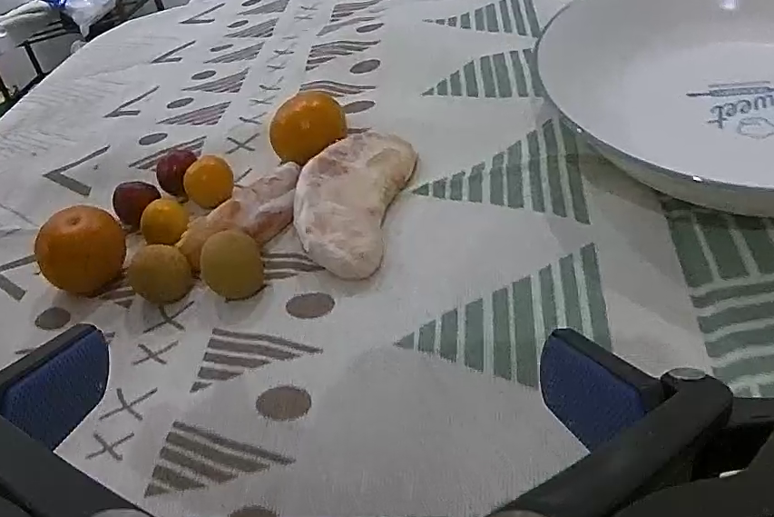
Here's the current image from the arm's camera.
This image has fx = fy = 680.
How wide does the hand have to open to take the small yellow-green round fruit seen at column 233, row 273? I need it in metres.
roughly 0.025 metres
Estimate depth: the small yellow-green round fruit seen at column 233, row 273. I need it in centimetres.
26.2 centimetres from the camera.
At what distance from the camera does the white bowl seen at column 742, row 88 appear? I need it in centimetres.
Roughly 27.4 centimetres from the viewpoint.
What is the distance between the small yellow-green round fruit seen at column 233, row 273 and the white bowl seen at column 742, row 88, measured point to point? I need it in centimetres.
About 24.6 centimetres, straight-line.
